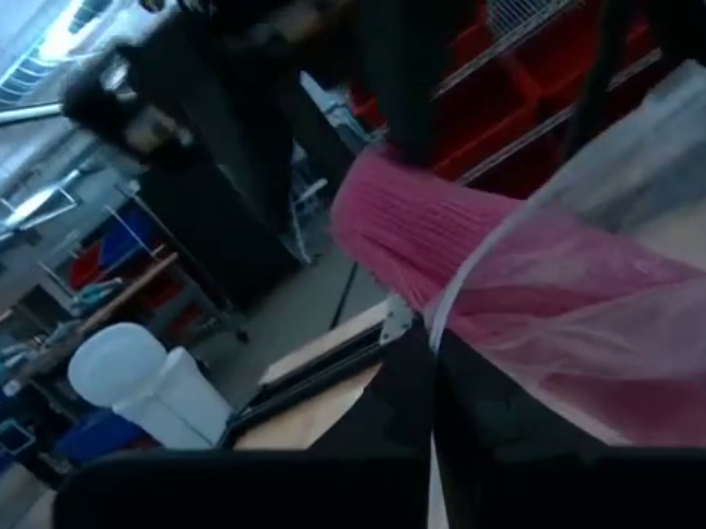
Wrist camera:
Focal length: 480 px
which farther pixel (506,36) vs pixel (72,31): Pixel (72,31)
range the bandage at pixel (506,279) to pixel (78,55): 15.6 feet
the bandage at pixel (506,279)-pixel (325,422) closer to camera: The bandage at pixel (506,279)
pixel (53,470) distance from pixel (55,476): 0.2 feet
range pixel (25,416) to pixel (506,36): 12.3 feet
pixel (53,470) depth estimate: 11.7 feet
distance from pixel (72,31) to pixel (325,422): 13.9 feet
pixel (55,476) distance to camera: 11.7 feet
